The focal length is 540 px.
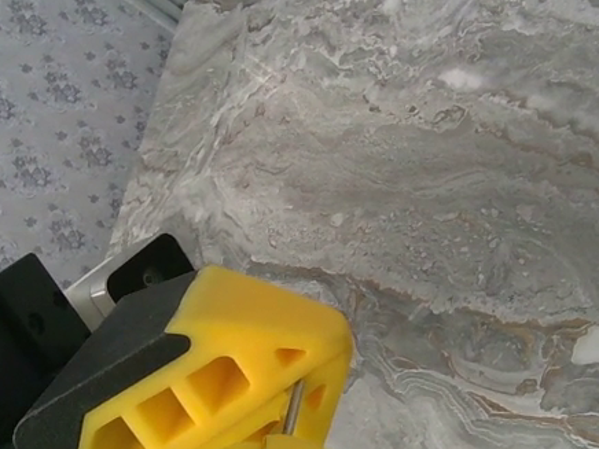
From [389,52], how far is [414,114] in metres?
0.07

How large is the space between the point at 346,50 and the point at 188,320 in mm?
368

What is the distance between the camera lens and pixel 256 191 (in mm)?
448

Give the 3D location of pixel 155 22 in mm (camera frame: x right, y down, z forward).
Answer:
(-205, -287, 769)

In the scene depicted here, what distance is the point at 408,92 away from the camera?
1.203 feet

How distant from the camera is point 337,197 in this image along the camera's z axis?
377 mm

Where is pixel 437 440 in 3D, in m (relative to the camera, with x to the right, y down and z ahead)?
(0.068, 0.106, 0.261)

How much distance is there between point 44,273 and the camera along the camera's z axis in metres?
0.15

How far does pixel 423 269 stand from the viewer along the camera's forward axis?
305mm

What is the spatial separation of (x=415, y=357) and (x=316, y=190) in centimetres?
15.2

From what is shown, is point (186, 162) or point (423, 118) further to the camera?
point (186, 162)

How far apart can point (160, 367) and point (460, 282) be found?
215mm

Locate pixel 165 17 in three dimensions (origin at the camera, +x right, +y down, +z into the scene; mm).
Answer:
(-191, -293, 768)

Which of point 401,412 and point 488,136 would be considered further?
point 488,136

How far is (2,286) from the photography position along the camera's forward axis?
0.13m

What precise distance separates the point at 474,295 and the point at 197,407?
205 millimetres

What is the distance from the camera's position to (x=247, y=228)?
437 mm

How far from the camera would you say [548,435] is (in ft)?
0.75

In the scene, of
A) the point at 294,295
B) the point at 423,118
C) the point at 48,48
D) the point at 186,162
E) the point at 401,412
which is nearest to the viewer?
the point at 294,295

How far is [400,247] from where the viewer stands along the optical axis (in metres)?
0.32

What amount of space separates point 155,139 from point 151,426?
56.7cm

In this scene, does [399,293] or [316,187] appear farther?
[316,187]

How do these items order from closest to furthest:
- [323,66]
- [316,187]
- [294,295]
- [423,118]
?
1. [294,295]
2. [423,118]
3. [316,187]
4. [323,66]
